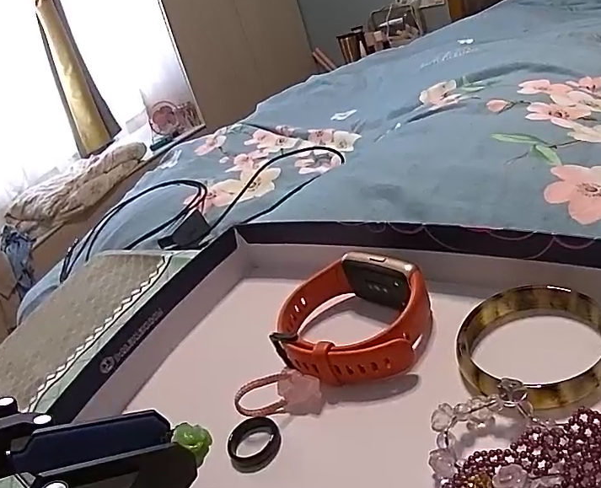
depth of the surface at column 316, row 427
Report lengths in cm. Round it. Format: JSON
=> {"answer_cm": 19}
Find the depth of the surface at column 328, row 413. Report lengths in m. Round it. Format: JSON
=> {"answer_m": 0.19}
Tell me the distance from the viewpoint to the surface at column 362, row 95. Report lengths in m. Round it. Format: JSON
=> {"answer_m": 1.10}
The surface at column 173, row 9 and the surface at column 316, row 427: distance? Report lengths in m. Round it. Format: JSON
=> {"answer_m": 2.51}
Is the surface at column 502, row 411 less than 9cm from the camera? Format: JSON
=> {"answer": false}
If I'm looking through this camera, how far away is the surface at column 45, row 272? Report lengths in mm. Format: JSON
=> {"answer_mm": 1996}
